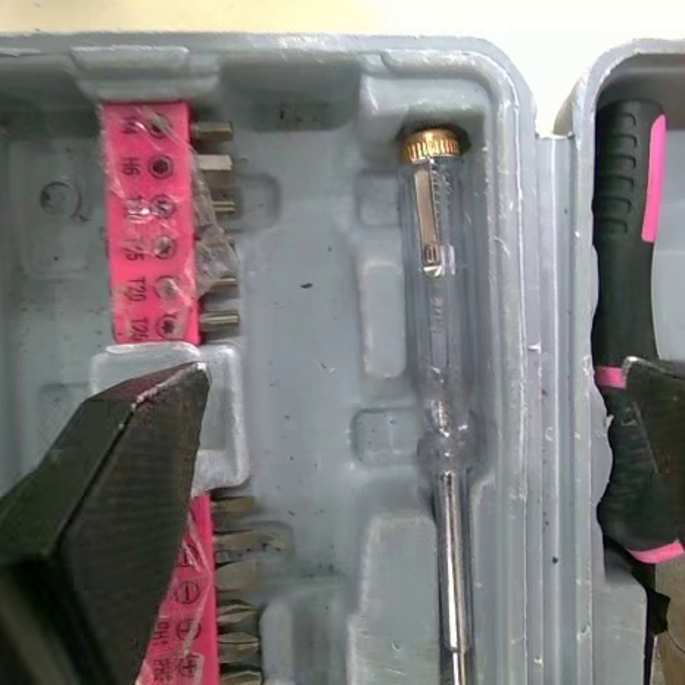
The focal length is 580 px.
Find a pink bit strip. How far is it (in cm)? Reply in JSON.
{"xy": [159, 215], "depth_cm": 11.2}
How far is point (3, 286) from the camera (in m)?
0.120
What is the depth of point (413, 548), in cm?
12.3
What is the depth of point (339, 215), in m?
0.125
